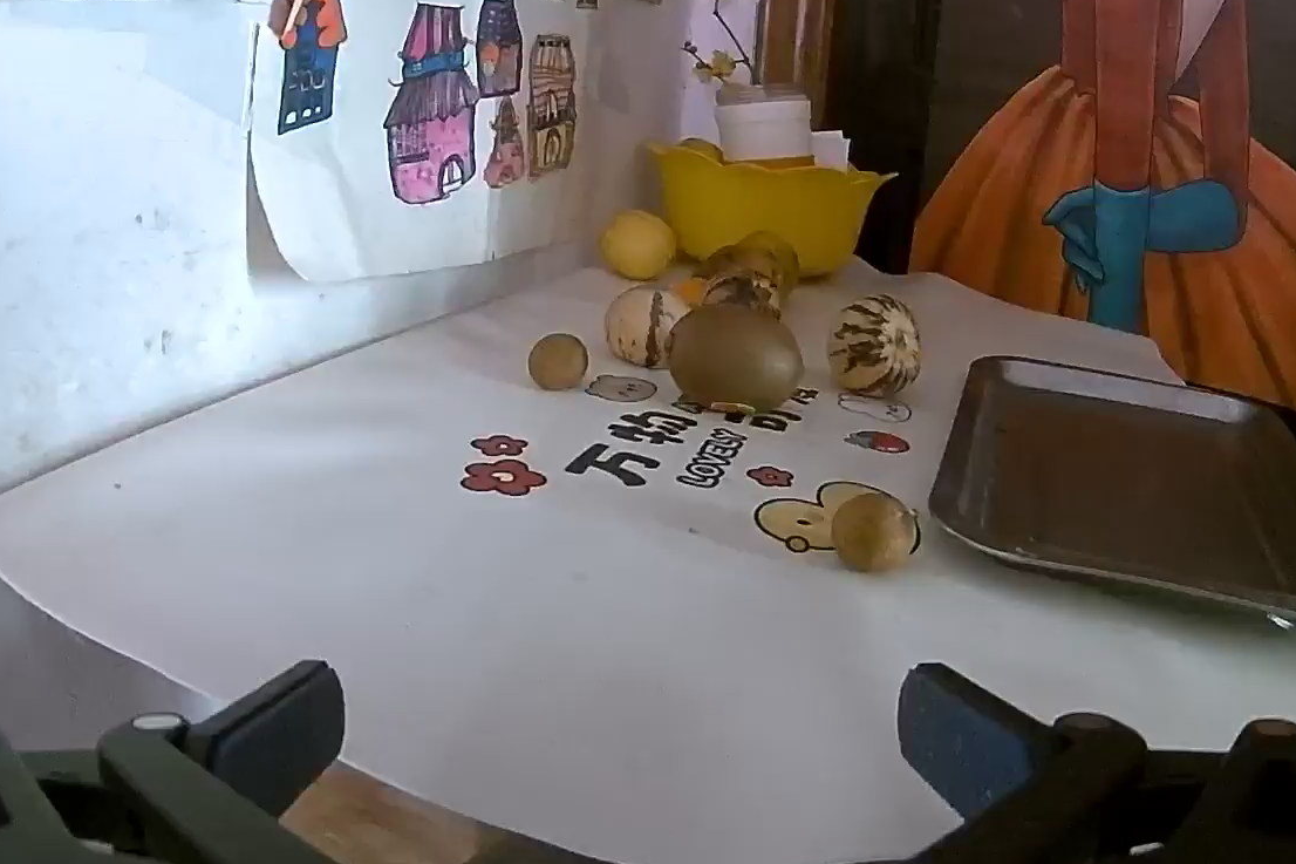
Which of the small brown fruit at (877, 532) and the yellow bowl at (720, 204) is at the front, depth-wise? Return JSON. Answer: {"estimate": "small brown fruit"}
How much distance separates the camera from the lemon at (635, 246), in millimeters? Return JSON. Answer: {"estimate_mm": 656}
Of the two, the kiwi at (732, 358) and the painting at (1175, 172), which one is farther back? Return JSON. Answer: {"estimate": "painting"}
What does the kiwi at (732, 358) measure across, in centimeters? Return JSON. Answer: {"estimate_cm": 6.2}
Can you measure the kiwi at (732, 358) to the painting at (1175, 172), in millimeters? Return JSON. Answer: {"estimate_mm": 819}
